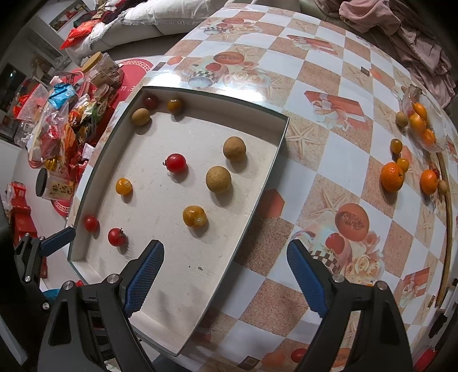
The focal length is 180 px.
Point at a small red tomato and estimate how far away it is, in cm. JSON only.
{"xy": [175, 163], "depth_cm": 18.2}
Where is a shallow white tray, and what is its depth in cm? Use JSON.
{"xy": [197, 259], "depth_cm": 17.7}
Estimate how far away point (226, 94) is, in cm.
21.2
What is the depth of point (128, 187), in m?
0.196
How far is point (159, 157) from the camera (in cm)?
20.7
